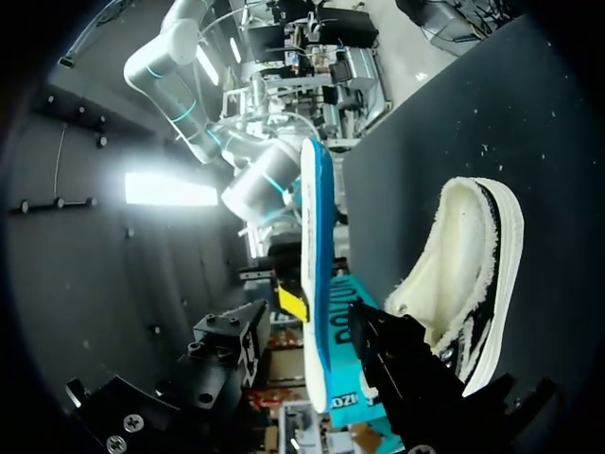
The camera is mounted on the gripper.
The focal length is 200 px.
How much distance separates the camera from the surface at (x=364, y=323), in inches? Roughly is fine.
about 3in
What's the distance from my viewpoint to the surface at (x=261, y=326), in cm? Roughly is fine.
about 10cm
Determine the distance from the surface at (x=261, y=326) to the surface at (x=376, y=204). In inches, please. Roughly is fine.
about 15in
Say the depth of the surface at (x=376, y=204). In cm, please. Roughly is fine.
about 42cm
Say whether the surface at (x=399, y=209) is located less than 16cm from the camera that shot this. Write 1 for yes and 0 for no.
0
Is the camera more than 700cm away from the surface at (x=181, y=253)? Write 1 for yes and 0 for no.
0
